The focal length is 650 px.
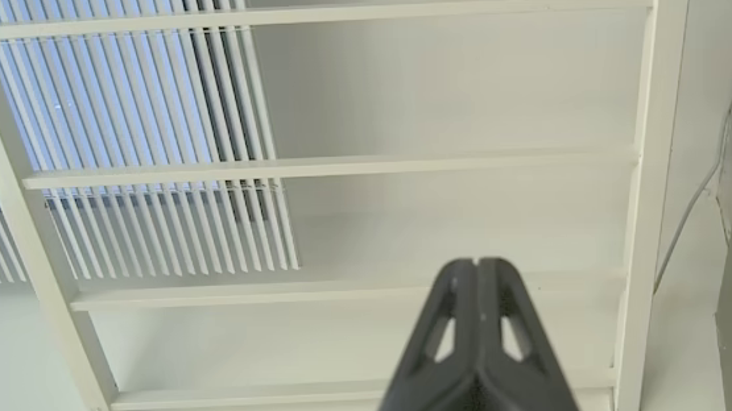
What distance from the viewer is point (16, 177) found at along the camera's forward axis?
0.933 m

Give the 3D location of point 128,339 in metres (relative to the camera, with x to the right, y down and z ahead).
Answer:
(-0.399, 0.230, 1.159)

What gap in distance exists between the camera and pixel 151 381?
1122 millimetres

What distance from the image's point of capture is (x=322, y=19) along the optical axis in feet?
2.592

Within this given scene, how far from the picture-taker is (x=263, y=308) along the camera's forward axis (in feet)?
3.746

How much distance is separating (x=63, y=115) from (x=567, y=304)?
825 mm

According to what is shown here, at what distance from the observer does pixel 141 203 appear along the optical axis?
3.390ft

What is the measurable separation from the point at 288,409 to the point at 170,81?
549 mm

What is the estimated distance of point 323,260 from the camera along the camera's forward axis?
3.793ft

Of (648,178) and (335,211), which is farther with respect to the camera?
(335,211)

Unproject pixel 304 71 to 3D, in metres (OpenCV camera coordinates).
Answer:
(-0.095, -0.217, 1.078)

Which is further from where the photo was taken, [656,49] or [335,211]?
[335,211]

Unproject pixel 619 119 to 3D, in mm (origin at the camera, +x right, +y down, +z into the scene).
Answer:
(425, -145, 1035)

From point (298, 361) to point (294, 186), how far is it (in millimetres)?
300

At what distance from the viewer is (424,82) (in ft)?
3.492

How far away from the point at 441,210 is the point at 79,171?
1.855ft

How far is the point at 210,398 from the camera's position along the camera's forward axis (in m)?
1.078

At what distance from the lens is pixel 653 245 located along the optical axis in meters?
0.852

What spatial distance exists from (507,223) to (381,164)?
0.376 metres

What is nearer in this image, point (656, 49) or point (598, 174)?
point (656, 49)

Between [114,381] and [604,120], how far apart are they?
92.1 centimetres
